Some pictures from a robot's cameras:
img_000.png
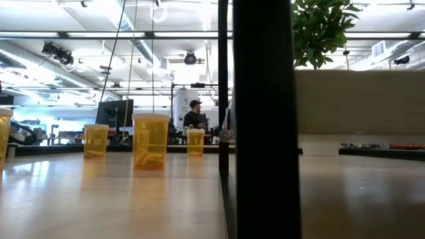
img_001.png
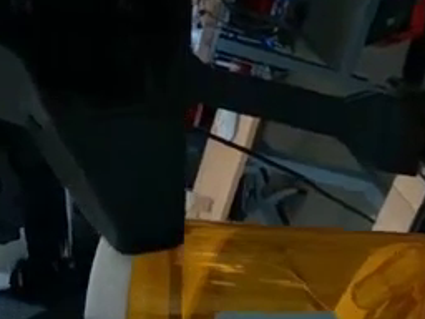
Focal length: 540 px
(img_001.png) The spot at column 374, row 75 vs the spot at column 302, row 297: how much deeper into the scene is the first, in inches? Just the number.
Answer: 93.5
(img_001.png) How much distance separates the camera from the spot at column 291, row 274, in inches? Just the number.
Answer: 3.5
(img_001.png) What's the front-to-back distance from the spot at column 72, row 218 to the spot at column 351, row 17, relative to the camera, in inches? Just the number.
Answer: 95.9
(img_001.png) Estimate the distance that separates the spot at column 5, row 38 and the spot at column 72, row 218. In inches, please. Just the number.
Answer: 2.7
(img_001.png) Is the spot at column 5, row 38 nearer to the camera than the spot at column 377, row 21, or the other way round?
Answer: spot at column 5, row 38
